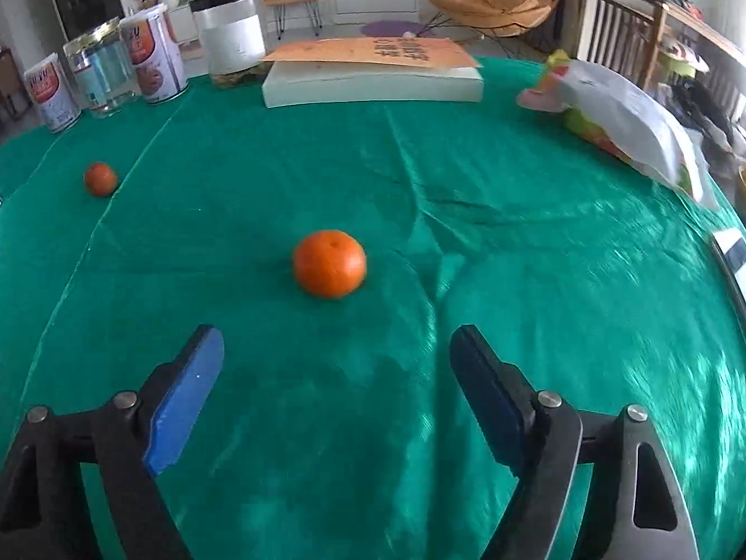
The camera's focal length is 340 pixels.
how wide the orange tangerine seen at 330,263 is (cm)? Roughly 3.5cm.
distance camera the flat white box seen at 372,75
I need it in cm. Roughly 27.7cm.
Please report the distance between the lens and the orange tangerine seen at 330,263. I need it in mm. Roughly 153mm.
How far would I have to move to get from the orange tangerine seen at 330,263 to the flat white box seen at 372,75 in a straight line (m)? Roughly 0.203m.
